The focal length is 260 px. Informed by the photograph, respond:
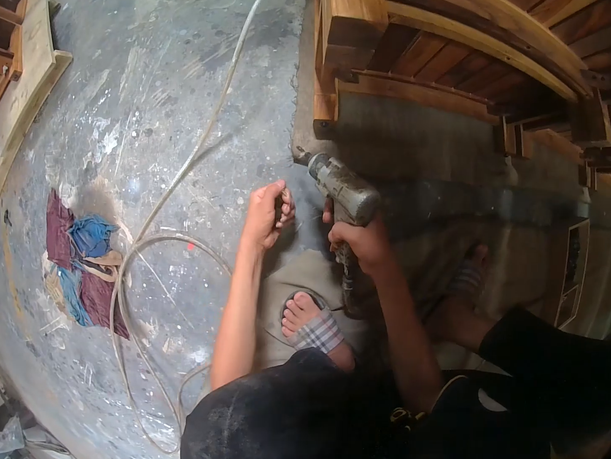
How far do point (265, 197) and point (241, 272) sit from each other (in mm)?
125

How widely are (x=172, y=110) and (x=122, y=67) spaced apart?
23.8 cm

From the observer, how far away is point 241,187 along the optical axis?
19.85 inches

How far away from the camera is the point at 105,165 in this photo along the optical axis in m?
0.48

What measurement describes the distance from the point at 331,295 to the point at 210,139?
407 millimetres

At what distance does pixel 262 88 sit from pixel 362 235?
367 mm

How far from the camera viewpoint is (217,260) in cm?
52.6

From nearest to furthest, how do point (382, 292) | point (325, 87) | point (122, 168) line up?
point (382, 292)
point (325, 87)
point (122, 168)

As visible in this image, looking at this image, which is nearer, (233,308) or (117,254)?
(233,308)

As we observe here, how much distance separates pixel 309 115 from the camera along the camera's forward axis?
0.48m

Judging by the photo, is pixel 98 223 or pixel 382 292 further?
pixel 98 223

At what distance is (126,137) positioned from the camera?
1.558ft

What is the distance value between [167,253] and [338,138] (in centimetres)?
44.2

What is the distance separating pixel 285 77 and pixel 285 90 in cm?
3.0

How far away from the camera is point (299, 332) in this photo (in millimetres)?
492

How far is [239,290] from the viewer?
39.3cm

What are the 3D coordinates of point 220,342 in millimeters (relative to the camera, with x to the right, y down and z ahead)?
(-129, 179, 363)

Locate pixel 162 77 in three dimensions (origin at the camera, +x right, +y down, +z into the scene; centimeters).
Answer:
(-32.8, -35.6, 45.8)

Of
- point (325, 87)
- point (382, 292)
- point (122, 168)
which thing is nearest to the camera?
point (382, 292)

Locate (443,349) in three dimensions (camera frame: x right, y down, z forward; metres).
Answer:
(0.353, 0.300, 0.534)

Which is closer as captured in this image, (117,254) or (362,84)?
(362,84)

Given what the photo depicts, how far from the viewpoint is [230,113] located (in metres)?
0.48

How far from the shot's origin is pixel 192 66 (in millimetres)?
462
